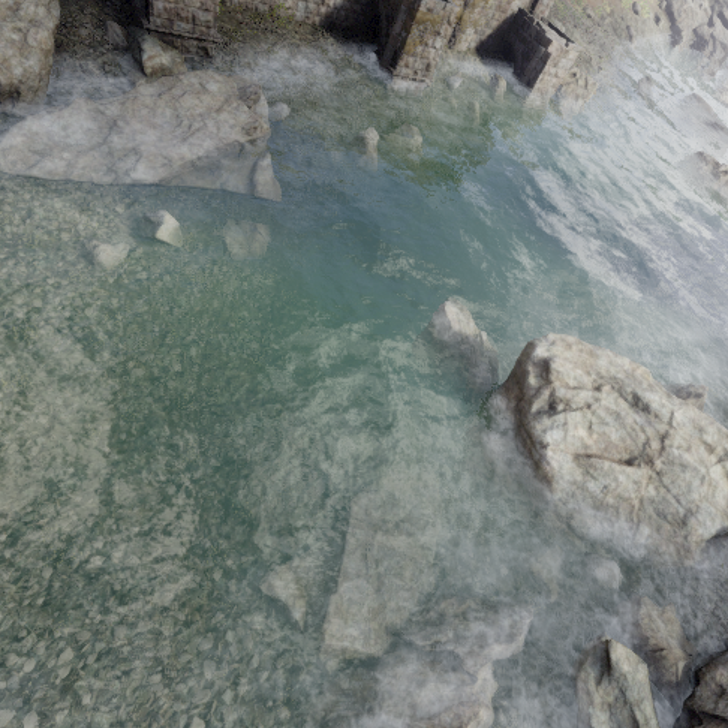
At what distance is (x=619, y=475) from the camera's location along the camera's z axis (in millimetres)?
10887

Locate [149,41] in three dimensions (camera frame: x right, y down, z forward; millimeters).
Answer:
(-6763, -10282, 15444)

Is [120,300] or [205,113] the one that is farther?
[205,113]

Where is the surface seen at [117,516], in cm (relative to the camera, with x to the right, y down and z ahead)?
(-465, 288, 977)

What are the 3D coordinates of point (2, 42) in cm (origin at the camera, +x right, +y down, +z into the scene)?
(-882, -792, 1227)

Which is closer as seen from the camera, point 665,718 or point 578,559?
point 665,718

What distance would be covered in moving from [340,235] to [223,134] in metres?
4.64

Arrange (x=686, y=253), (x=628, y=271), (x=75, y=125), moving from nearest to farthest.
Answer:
(x=75, y=125)
(x=628, y=271)
(x=686, y=253)

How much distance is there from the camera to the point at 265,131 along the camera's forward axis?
51.5ft

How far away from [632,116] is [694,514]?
29797 mm

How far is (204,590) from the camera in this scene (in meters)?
9.42

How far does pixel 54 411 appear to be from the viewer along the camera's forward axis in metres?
10.5

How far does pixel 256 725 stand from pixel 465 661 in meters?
3.65

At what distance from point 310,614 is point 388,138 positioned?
1743 cm

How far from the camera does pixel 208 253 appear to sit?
1374 centimetres

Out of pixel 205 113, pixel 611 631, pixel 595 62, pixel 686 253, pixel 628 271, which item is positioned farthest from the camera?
pixel 595 62

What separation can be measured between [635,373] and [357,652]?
9.03 m

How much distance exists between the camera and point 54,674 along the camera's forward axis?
26.8ft

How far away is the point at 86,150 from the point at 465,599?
14.6 metres

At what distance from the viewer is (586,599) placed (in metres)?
10.6

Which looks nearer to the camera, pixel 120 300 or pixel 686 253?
pixel 120 300

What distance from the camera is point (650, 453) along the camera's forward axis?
1102 centimetres

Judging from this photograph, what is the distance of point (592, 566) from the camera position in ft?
36.0
